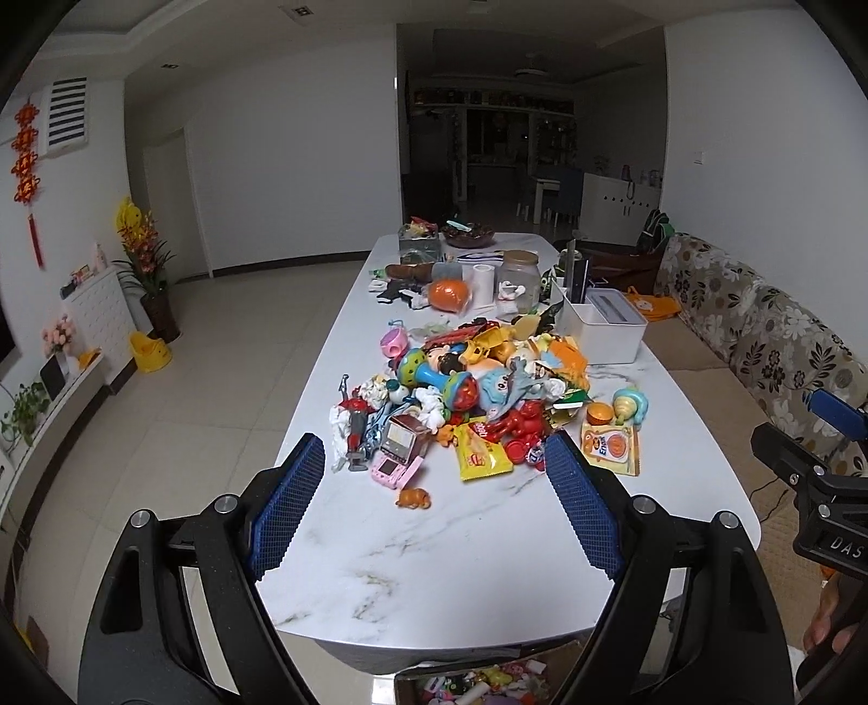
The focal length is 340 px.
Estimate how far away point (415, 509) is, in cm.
41.8
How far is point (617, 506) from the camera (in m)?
0.078
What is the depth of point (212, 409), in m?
1.565
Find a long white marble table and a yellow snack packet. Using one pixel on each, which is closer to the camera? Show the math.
Long white marble table: pixel (451, 564), depth ≈ 35.0 cm
Yellow snack packet: pixel (480, 461), depth ≈ 45.5 cm
Compare the depths: 35.0 < 45.5
Closer to the camera: long white marble table
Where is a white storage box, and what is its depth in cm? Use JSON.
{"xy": [602, 326], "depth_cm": 61.6}
